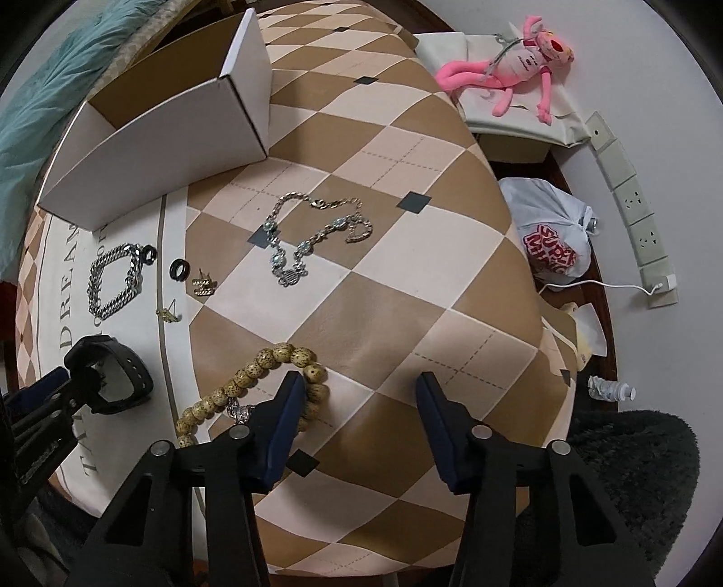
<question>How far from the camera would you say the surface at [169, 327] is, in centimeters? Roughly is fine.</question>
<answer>14cm</answer>
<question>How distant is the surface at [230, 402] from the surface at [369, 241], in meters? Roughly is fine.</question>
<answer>0.11m</answer>
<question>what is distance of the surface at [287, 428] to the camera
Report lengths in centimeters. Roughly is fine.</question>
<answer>9cm</answer>
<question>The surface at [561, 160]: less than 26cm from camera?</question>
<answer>No</answer>
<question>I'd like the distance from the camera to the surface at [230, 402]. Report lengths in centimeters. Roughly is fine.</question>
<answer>13cm</answer>
